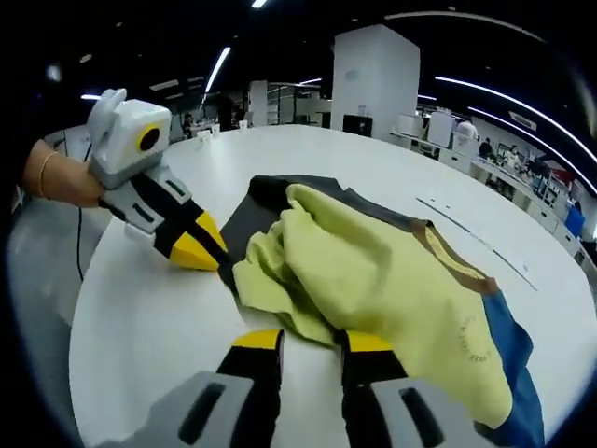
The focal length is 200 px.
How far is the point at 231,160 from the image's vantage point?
50.1 cm

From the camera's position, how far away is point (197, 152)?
64.5 centimetres

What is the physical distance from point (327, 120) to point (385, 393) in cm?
370.4

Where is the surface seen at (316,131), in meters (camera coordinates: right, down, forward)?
(0.056, -0.706, 1.149)

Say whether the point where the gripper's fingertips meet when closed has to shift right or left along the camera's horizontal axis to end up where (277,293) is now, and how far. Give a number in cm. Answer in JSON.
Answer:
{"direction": "left", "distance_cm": 3.3}

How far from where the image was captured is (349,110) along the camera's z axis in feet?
7.883

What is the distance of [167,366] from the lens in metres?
0.088

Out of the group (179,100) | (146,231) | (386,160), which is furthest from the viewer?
(179,100)

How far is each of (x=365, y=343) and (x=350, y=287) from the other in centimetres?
3.9

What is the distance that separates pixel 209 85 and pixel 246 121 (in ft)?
17.042

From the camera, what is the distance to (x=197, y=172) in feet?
1.376

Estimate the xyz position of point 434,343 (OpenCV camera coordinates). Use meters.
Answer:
(0.076, 0.063, 0.089)

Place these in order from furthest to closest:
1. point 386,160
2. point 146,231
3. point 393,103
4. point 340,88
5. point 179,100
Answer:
point 179,100, point 340,88, point 393,103, point 386,160, point 146,231

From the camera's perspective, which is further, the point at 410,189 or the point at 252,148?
the point at 252,148

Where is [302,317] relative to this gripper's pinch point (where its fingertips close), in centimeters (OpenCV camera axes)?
(-1.5, 0.0, 0.2)

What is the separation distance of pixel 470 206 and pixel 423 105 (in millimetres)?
6250

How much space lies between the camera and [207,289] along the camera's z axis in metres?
0.150

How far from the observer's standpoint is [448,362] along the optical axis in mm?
78

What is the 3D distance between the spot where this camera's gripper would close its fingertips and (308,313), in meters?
0.012

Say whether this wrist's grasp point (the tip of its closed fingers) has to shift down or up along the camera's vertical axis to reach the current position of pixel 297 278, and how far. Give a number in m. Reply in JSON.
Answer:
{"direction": "up", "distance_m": 0.027}

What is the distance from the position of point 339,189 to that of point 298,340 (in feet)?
0.772

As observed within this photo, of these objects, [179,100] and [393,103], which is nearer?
[393,103]

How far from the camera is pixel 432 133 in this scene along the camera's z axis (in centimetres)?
165.4

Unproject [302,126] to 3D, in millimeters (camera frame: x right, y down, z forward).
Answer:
(-46, -956, 1475)

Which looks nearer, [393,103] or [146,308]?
[146,308]

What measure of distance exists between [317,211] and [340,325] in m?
0.109

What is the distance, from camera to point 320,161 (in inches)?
19.25
